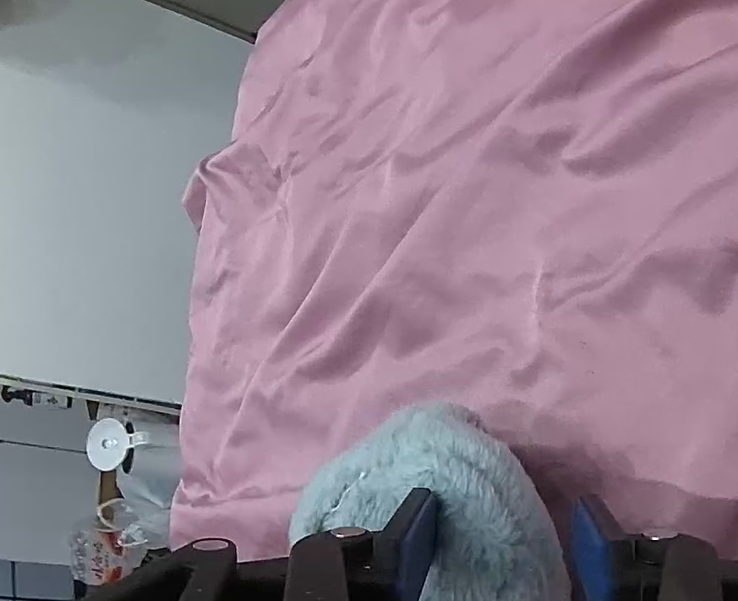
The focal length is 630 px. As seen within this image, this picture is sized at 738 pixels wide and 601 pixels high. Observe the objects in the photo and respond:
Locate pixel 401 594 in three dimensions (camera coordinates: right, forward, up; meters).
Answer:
(0.004, 0.095, -0.047)

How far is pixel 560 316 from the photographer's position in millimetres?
207

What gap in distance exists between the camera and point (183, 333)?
1453mm

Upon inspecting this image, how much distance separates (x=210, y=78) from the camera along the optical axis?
1505 mm

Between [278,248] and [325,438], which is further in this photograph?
[278,248]

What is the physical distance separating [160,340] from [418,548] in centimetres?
139.9

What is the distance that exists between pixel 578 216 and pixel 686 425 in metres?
0.09

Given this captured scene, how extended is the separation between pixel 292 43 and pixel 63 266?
1.04 metres

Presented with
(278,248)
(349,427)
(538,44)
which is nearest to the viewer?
(538,44)

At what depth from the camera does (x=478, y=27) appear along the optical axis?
11.19 inches

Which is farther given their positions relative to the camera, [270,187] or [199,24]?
[199,24]

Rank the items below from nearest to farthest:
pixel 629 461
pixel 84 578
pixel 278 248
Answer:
pixel 629 461, pixel 278 248, pixel 84 578

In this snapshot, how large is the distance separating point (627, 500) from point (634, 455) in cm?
1.4

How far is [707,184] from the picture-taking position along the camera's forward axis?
0.531 feet

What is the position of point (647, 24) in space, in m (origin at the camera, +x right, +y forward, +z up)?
(0.092, 0.191, 0.099)

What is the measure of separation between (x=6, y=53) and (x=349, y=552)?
1524mm

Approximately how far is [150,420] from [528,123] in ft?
4.70

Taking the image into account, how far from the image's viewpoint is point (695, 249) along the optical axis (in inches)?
6.39

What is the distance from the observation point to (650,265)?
0.580 ft

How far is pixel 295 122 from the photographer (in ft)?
1.37

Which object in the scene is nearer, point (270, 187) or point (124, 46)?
point (270, 187)

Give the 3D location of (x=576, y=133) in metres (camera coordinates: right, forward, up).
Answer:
(0.074, 0.217, 0.062)

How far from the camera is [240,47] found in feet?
5.08
